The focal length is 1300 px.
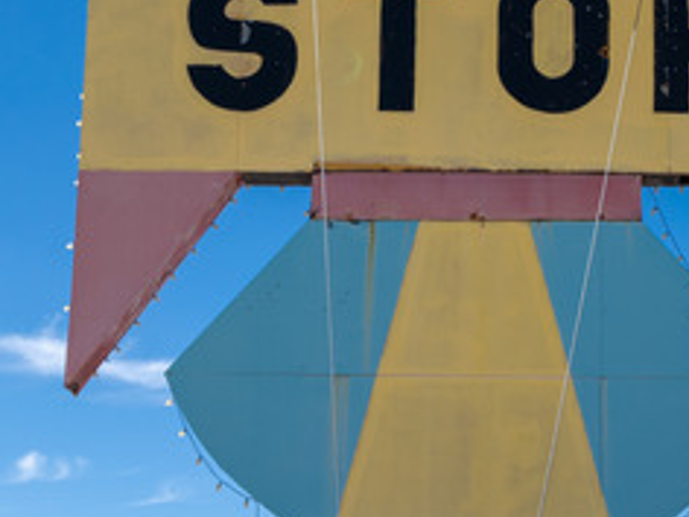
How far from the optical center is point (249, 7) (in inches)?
301

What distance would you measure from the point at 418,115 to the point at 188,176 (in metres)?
1.33

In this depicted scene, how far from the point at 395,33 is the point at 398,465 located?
2425 millimetres

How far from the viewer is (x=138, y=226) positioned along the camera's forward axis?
7.42 metres

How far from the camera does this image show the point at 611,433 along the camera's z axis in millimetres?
6697

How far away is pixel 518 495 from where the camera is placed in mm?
6666

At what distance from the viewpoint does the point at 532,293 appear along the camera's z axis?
23.0ft

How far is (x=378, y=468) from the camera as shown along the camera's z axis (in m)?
6.84

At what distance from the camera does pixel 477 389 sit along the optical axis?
271 inches

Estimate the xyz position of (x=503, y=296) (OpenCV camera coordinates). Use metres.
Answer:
(0.87, 0.20, 7.05)

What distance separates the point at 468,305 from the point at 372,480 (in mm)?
1085

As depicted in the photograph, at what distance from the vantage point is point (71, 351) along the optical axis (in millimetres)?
7274

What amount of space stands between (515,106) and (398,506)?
2309mm

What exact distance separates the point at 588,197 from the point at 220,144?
2.07 metres

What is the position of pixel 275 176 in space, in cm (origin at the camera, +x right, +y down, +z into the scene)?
(-37, -45, 748)

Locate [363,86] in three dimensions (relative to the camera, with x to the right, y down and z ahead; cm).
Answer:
(12, -95, 744)

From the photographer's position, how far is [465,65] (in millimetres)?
7396

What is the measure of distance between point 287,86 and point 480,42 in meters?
1.11
